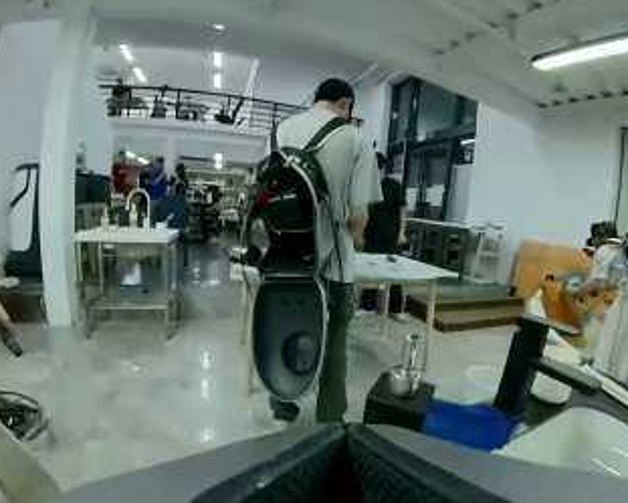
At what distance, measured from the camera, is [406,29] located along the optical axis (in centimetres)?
266.5

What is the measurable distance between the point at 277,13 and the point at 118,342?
3172 millimetres

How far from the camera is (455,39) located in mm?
2661

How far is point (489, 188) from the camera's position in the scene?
4.58m

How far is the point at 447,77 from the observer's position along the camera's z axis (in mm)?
3153

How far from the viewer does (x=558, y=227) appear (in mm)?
3545

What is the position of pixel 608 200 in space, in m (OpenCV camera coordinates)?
(3.708, -0.729, 2.906)

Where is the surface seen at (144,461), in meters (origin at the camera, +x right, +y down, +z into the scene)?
(-0.804, 0.946, 1.146)

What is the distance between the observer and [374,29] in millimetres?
2756

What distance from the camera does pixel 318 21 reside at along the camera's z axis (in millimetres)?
2607

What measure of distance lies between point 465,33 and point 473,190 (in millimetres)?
2915

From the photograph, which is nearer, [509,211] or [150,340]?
[150,340]

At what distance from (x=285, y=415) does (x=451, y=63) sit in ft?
12.71

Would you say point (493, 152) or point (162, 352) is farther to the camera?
point (493, 152)

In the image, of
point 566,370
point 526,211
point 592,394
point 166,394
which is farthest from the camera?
point 526,211

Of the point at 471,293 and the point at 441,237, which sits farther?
the point at 441,237

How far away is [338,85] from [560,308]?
2.92 metres

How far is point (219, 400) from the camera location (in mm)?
1691

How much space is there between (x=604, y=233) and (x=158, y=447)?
3969 millimetres

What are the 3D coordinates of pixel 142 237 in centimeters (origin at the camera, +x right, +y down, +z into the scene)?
(-130.5, -12.1, 220.9)

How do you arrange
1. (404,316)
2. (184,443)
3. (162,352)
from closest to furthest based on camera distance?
(184,443)
(162,352)
(404,316)

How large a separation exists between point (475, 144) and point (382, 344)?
4129 millimetres

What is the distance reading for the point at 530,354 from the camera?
1.337 ft
